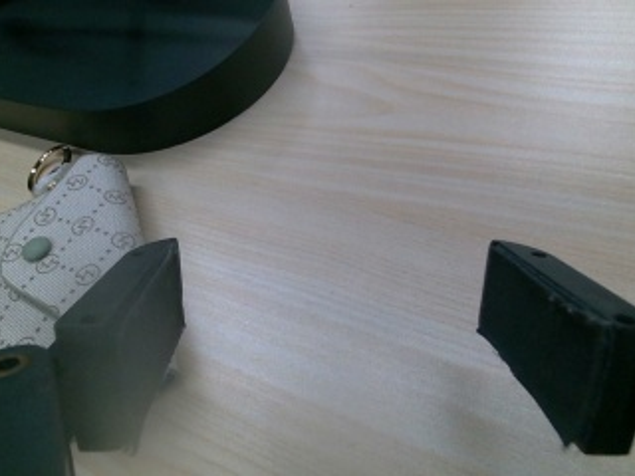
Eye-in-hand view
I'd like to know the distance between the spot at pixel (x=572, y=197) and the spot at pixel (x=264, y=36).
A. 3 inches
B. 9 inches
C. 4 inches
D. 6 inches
D
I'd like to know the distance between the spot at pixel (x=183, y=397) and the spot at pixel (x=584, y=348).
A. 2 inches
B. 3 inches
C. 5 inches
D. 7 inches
C
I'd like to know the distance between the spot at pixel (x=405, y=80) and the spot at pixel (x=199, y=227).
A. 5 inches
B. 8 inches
A
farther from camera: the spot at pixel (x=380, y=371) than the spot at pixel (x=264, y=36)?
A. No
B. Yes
A
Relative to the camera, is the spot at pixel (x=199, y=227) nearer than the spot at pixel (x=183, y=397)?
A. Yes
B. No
B
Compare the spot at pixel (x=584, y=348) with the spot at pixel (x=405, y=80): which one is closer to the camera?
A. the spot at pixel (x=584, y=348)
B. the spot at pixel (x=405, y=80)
A
